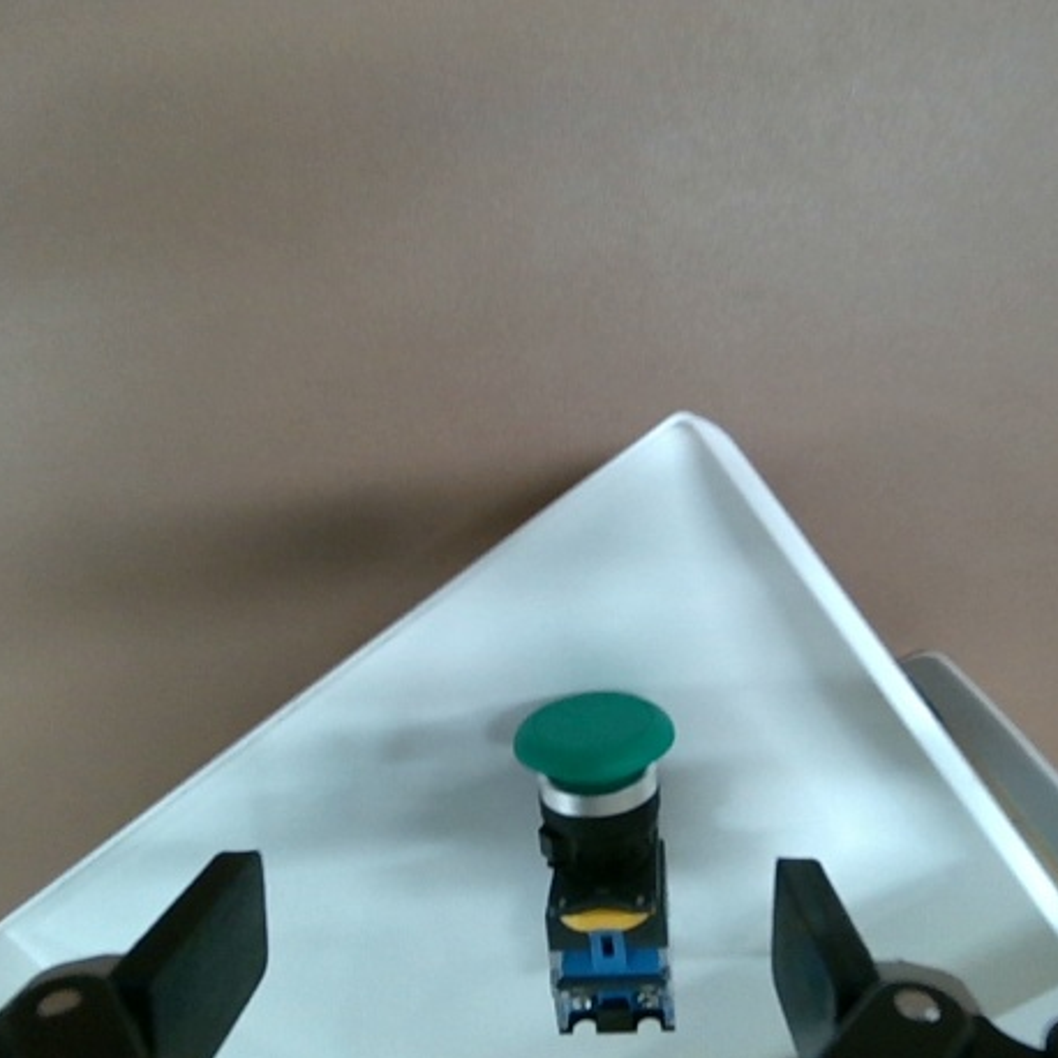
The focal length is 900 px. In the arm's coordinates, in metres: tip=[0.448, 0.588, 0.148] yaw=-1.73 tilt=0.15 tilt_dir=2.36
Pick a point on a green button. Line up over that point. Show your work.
Green button: at (599, 835)
Spot straight below the gripper: (556, 768)
Error right in the picture ~ 0.010 m
Error up in the picture ~ -0.016 m
Picture right, in the arm's axes = (cos(yaw), sin(yaw)) = (cos(-1.73), sin(-1.73)) = (-0.159, -0.987)
Picture up, in the arm's axes = (-sin(yaw), cos(yaw)) = (0.987, -0.159)
Move = error right * picture right + error up * picture up = 0.010 * (-0.159, -0.987) + (-0.016) * (0.987, -0.159) = (-0.017, -0.007) m
Goal = tip + move = (0.448, 0.588) + (-0.017, -0.007) = (0.431, 0.581) m
Distance to move = sqrt((-0.017)**2 + (-0.007)**2) = 0.018 m
Lined up to begin with (within 0.02 m)? 0.018 < 0.02, so yes
